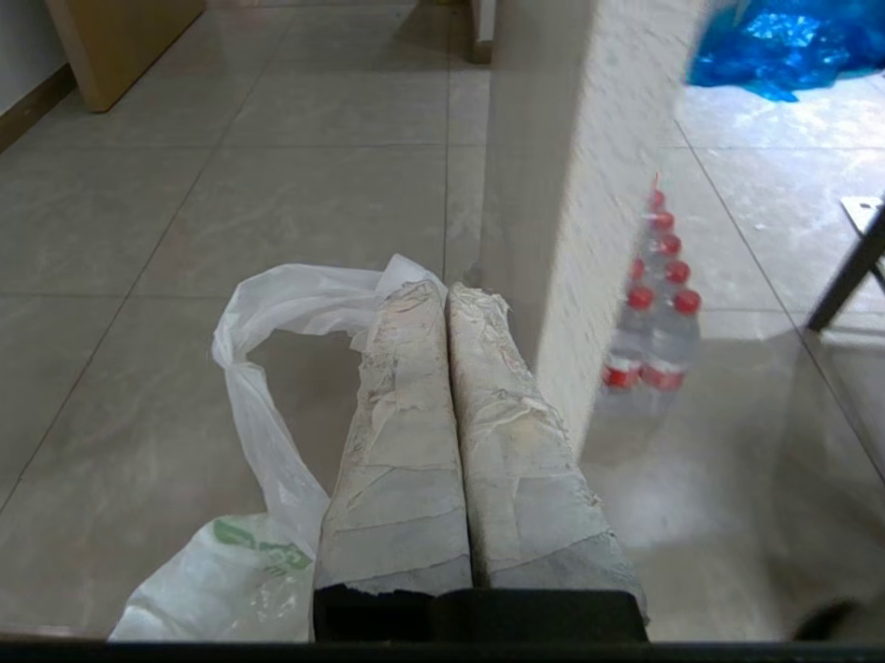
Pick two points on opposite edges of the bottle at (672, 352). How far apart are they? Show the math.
Real span ≈ 6.1 cm
Endpoints: (648, 347), (692, 356)
Apparent span = sqrt((692 - 648)^2 + (356 - 347)^2) = 45 px
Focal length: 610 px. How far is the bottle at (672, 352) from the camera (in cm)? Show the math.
Distance = focal length * real span / apparent span = 610 * 6.1 / 45 = 82.7 cm
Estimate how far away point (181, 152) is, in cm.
158.8
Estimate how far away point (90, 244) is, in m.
1.302
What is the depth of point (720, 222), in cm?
126.6
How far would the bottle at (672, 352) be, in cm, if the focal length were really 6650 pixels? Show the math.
Distance = focal length * real span / apparent span = 6650 * 6.1 / 45 = 901.4 cm
